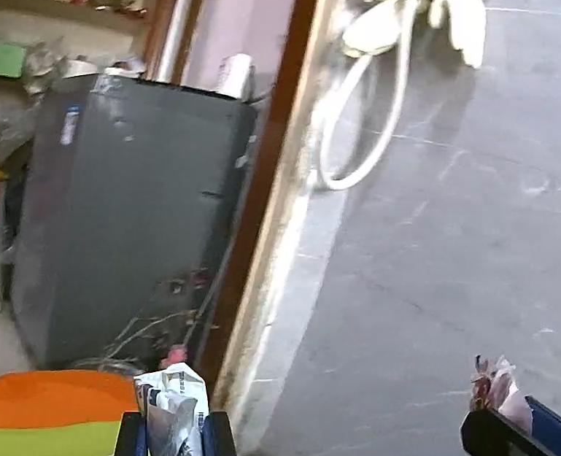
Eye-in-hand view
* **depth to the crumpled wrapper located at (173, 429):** 0.10 m.
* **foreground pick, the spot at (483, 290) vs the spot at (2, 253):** The spot at (483, 290).
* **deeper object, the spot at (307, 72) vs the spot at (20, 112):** The spot at (20, 112).
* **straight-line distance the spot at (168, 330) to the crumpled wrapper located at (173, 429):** 1.08 m.
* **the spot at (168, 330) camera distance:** 1.13 m.
